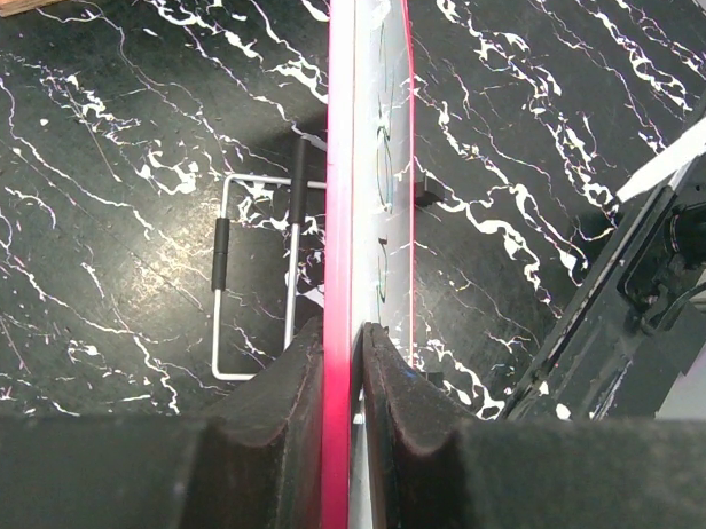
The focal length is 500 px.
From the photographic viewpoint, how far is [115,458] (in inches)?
1.24

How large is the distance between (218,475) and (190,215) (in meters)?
0.345

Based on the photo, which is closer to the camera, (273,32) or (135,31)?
(135,31)

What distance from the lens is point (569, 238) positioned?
462 mm

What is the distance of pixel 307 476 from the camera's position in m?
0.084

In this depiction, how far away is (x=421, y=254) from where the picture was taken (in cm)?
41.5

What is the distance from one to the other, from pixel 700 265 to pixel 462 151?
0.264 meters

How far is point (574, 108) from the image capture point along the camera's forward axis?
1.581ft

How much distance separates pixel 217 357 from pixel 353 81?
277 mm

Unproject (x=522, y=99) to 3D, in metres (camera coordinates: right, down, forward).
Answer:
(0.158, -0.155, 0.464)

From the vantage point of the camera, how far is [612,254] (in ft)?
1.560

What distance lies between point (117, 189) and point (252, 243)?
0.334 feet

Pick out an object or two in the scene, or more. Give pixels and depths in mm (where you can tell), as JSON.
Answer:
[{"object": "board", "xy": [339, 164], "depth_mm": 119}, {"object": "wire stand", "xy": [220, 255]}]

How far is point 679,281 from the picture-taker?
0.487m

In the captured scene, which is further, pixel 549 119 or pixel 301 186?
pixel 549 119

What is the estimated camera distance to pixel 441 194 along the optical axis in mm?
423

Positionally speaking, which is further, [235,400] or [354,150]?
[354,150]

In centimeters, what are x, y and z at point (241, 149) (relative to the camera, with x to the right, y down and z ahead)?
(-8.6, -8.8, 38.0)
